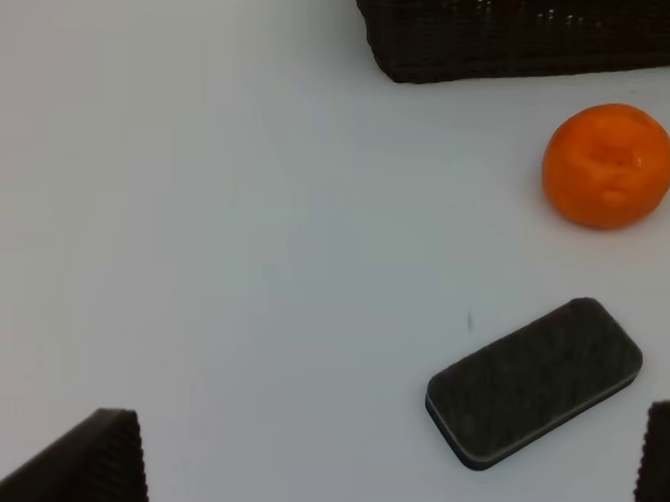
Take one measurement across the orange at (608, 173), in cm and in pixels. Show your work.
Real size ≈ 7.3 cm
Edges: (608, 105), (608, 228)
Apparent size = 228 − 105 = 123 px
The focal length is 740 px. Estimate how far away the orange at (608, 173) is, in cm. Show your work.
Distance from the camera = focal length × real size ÷ apparent size = 740 × 7.3 ÷ 123 = 43.9 cm
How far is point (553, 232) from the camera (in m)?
0.45
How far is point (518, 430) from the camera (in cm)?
36.4
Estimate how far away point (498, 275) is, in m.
0.43
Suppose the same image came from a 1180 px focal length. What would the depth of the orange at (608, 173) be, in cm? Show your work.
Distance from the camera = focal length × real size ÷ apparent size = 1180 × 7.3 ÷ 123 = 70.0 cm
